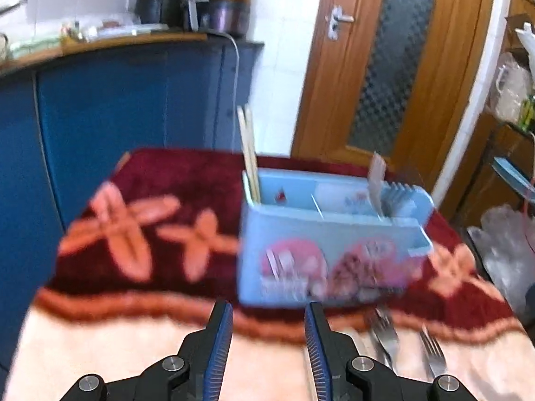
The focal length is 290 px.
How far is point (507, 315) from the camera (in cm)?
28.5
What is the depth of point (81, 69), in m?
0.464
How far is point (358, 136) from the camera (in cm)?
139.6
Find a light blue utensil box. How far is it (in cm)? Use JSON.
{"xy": [314, 241], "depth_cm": 21.8}
